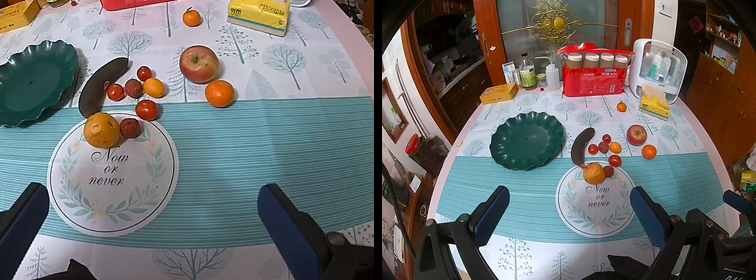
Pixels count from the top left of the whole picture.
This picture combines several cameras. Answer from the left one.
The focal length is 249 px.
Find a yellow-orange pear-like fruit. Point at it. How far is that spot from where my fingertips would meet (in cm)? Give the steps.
Where the fingertips would meet: at (155, 180), depth ≈ 12.9 cm
Yellow-orange pear-like fruit: at (102, 131), depth ≈ 34.4 cm
Forward = object depth - fingertip depth = 34.4 - 12.9 = 21.5 cm
Right of the fingertips ≈ -7.3 cm
Down from the fingertips ≈ -1.1 cm
Straight-line distance = √(forward² + right² + down²) = √(21.5² + (-7.3)² + (-1.1)²) = 22.7 cm
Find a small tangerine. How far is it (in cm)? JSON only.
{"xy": [192, 17], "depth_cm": 51.2}
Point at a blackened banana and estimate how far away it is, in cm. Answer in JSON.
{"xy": [102, 85], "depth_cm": 42.9}
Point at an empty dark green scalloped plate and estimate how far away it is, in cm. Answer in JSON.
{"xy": [31, 89], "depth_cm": 47.8}
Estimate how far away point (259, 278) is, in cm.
23.4
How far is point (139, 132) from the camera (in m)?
0.38
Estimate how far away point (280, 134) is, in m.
0.34
